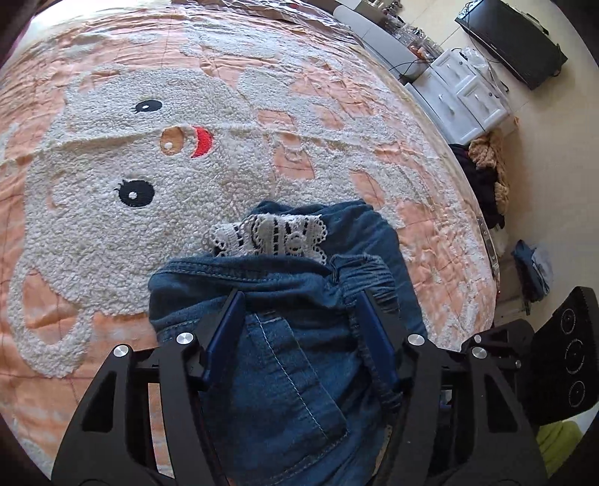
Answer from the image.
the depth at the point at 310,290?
12.4 centimetres
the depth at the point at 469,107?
84.6 centimetres
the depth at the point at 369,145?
31.0 centimetres
